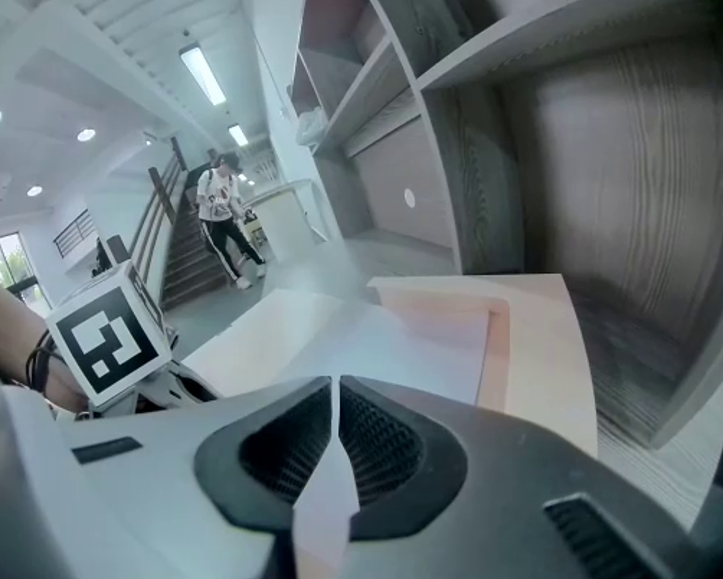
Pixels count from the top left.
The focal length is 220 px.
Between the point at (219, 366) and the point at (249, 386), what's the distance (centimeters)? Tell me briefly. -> The distance from the point at (219, 366) to the point at (249, 386) is 9.1cm.
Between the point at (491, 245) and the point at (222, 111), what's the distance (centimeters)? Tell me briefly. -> The distance from the point at (491, 245) to the point at (222, 111) is 424.1cm.
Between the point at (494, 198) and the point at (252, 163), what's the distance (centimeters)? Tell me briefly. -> The distance from the point at (494, 198) to the point at (252, 163) is 471.7cm.
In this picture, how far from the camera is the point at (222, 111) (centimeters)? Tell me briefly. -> Relative to the camera, the point at (222, 111) sits at a depth of 237.5cm.
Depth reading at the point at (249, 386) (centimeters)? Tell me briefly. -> The camera sees the point at (249, 386) at a depth of 26.6cm.
